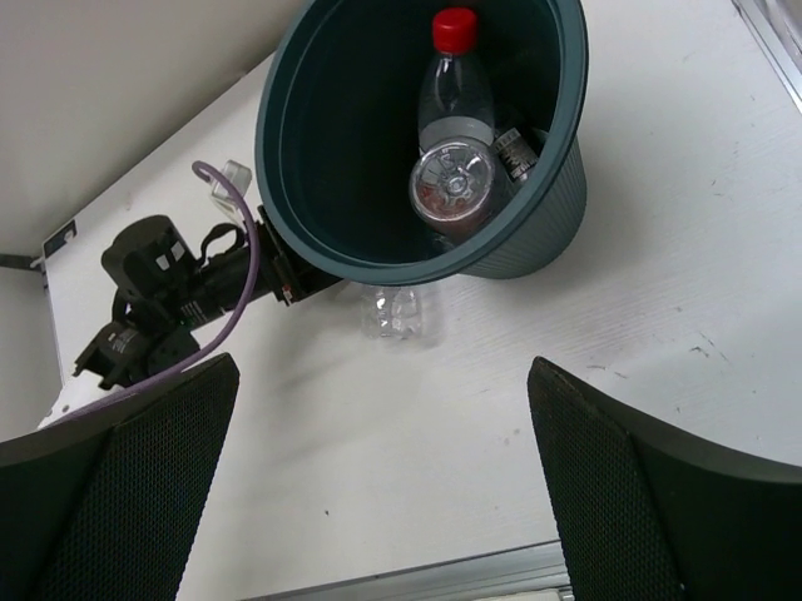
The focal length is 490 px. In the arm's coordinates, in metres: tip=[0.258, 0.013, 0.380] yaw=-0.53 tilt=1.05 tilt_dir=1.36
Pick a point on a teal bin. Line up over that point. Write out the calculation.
Teal bin: pixel (552, 226)
Going straight down, the gripper lands at: (578, 355)
Gap right in the image ~ 0.001 m
Gap up in the image ~ 0.099 m
Image right, in the arm's axes = (cos(yaw), sin(yaw)) = (cos(-0.53), sin(-0.53)) = (0.863, -0.506)
Image up, in the arm's axes = (-sin(yaw), cos(yaw)) = (0.506, 0.863)
Move = gap right * image right + gap up * image up = 0.001 * (0.863, -0.506) + 0.099 * (0.506, 0.863) = (0.051, 0.085) m
New position = tip + move = (0.258, 0.013) + (0.051, 0.085) = (0.309, 0.098) m
Distance to move = sqrt(0.051**2 + 0.085**2) = 0.099 m
Lined up before the move (within 0.02 m)? 0.099 >= 0.02, so no
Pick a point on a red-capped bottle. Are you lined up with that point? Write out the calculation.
Red-capped bottle: pixel (454, 75)
Going straight down, the gripper lands at: (578, 355)
Gap right in the image ~ -0.058 m
Gap up in the image ~ 0.209 m
Image right, in the arm's axes = (cos(yaw), sin(yaw)) = (cos(-0.53), sin(-0.53)) = (0.863, -0.506)
Image up, in the arm's axes = (-sin(yaw), cos(yaw)) = (0.506, 0.863)
Move = gap right * image right + gap up * image up = -0.058 * (0.863, -0.506) + 0.209 * (0.506, 0.863) = (0.056, 0.210) m
New position = tip + move = (0.258, 0.013) + (0.056, 0.210) = (0.314, 0.223) m
Distance to move = sqrt(0.056**2 + 0.210**2) = 0.217 m
Lined up (within 0.02 m)? 0.217 >= 0.02, so no
